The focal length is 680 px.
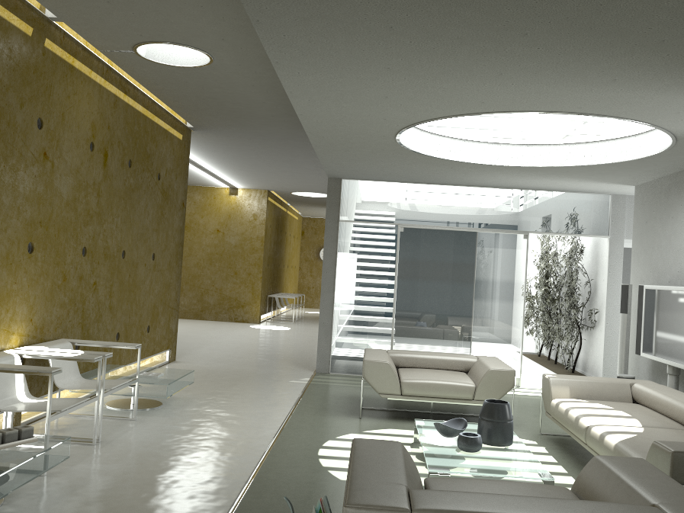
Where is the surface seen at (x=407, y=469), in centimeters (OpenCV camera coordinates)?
(29, 95, 302)

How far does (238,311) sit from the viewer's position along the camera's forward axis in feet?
54.5

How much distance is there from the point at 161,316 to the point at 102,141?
9.59ft

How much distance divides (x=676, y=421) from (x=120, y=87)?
6.05 metres

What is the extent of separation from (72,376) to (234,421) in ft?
4.72

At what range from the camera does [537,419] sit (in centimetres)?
701

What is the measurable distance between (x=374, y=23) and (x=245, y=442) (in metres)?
3.46

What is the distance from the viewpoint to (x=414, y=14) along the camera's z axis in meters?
3.32

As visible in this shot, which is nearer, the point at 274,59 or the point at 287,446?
the point at 274,59

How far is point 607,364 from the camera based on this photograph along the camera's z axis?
9142 millimetres

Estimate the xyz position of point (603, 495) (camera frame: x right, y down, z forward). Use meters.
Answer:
(1.18, 1.08, 3.04)

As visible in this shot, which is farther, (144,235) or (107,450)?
(144,235)

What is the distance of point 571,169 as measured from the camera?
7.47 meters

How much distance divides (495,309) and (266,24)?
21.1 feet

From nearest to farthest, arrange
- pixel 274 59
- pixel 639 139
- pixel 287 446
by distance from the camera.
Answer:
1. pixel 274 59
2. pixel 287 446
3. pixel 639 139

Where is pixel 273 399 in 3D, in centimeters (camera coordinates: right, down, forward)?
(-73, 153, 724)

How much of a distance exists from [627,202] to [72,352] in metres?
7.34

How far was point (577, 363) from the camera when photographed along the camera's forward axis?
33.7ft

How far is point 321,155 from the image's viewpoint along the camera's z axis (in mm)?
7631

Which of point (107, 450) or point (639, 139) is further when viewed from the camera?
point (639, 139)

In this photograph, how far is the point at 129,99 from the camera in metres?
7.32

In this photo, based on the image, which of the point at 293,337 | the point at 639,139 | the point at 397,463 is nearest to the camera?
the point at 397,463

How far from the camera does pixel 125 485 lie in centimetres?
425
